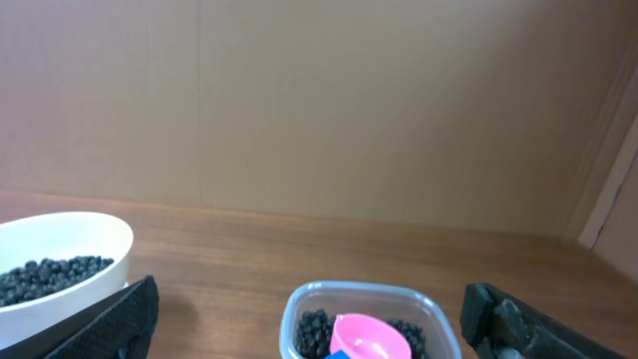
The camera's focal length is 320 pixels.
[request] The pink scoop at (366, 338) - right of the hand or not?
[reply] yep
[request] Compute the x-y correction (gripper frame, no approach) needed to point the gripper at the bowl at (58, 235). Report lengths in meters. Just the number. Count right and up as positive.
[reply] (-0.313, -0.152)
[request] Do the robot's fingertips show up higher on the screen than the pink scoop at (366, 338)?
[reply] yep
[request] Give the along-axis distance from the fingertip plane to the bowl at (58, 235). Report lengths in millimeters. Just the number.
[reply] 250
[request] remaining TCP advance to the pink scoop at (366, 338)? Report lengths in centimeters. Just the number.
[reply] 15.6
